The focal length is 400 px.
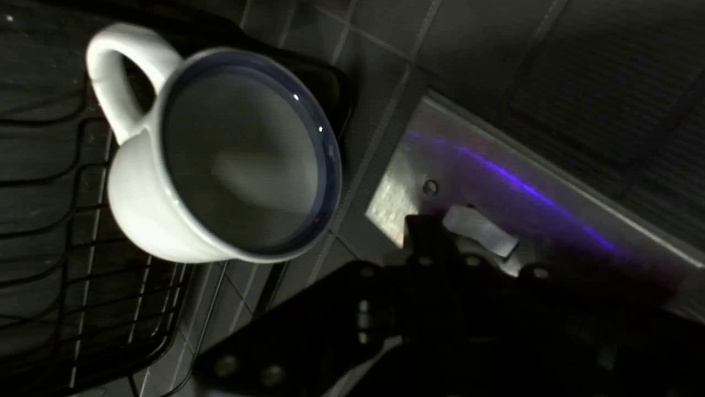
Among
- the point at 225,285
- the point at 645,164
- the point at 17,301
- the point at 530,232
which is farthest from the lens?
the point at 225,285

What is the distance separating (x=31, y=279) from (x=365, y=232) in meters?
0.197

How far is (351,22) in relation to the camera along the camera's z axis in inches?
7.88

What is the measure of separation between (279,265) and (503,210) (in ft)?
0.505

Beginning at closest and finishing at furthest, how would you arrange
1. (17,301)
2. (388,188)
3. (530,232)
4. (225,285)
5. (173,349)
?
(530,232) < (388,188) < (17,301) < (225,285) < (173,349)

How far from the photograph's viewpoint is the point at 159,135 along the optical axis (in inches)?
5.54

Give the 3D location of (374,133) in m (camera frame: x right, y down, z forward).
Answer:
(0.010, -0.032, 0.196)

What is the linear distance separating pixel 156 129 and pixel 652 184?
161mm

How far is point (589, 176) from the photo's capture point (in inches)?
5.30

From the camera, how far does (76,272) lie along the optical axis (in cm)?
24.6

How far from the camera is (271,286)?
0.265 meters

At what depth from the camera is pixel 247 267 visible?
285 mm

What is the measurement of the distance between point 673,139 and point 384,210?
11.0cm

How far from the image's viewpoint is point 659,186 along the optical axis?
122 millimetres

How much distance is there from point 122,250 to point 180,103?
0.148m

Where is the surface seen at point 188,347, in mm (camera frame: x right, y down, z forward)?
(-145, 130, 356)

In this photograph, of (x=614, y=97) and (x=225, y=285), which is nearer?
(x=614, y=97)

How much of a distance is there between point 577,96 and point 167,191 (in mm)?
143

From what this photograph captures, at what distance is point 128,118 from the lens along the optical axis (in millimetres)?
192

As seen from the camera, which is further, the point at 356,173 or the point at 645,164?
the point at 356,173

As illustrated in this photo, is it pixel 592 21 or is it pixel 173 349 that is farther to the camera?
pixel 173 349

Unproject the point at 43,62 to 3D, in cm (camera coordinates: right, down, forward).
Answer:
(-14.5, -6.4, 19.0)

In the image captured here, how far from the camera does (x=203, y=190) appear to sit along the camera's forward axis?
0.169 m
